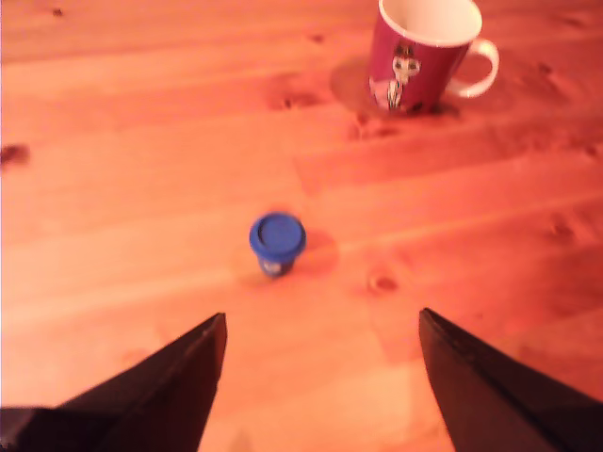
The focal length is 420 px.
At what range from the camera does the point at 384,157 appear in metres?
0.364

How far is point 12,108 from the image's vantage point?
35.0 centimetres

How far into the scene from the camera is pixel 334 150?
0.362 m

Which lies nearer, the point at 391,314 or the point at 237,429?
the point at 237,429

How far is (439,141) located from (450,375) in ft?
1.019

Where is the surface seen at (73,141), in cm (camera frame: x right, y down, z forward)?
(-18.4, -7.0, 34.0)

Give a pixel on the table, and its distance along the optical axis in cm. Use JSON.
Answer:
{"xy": [142, 169], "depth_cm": 33.4}

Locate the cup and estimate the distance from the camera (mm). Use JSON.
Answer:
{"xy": [420, 52], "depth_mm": 323}

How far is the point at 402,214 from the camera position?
0.337 meters

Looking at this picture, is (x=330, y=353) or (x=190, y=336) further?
(x=330, y=353)

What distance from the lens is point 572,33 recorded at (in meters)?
0.479

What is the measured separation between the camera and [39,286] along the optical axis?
0.919 ft

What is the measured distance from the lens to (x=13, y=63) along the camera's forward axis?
37.5 centimetres

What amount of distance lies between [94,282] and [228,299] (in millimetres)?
89

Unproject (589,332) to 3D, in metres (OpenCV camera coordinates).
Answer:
(0.202, 0.073, 0.302)

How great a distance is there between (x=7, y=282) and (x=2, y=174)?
9.1 cm

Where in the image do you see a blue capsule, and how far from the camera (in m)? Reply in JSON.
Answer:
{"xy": [276, 240], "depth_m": 0.267}

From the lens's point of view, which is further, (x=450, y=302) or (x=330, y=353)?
(x=450, y=302)

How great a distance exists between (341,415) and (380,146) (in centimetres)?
22.0

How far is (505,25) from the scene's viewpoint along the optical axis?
0.473 metres
